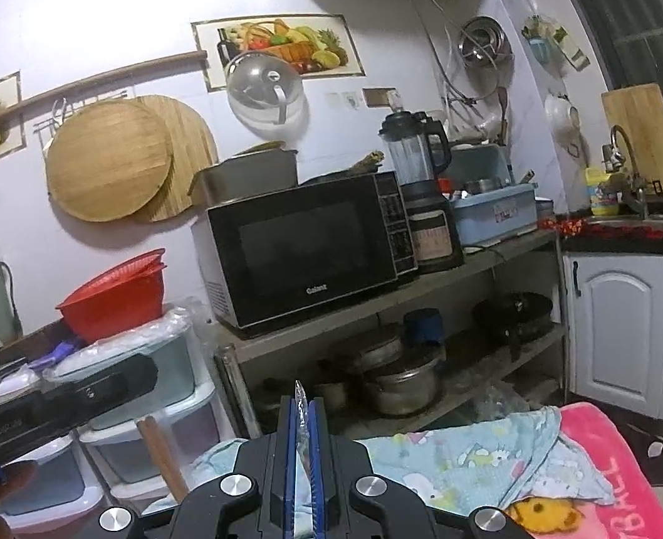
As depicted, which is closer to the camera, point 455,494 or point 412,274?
point 455,494

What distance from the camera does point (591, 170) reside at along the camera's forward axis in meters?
1.45

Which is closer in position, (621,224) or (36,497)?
(36,497)

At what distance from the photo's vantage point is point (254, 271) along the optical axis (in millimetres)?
783

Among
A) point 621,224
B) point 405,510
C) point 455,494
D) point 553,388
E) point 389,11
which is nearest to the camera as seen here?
point 405,510

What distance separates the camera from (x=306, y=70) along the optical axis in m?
1.23

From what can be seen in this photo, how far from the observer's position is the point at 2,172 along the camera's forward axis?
81.1cm

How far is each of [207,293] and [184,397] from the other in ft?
1.20

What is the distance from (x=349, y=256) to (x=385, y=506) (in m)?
0.80

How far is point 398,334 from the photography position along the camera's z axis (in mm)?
1076

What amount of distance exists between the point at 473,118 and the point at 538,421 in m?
1.36

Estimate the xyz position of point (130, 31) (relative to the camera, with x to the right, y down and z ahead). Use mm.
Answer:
(-630, -815, 966)

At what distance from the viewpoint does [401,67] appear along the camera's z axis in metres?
1.39

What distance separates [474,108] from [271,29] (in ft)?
3.04

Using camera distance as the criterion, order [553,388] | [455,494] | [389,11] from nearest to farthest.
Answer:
1. [455,494]
2. [553,388]
3. [389,11]

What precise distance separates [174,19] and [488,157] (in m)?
1.21

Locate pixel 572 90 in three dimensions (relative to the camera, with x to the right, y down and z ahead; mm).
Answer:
(1151, -880, 1427)

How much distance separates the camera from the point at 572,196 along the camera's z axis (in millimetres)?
1439

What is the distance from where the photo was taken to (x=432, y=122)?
1.00m

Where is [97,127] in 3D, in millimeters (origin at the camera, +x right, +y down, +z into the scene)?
(-661, -434, 914)

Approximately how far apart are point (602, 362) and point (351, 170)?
1142 millimetres

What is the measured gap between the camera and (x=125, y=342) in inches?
26.65

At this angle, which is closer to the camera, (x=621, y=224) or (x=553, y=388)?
(x=621, y=224)
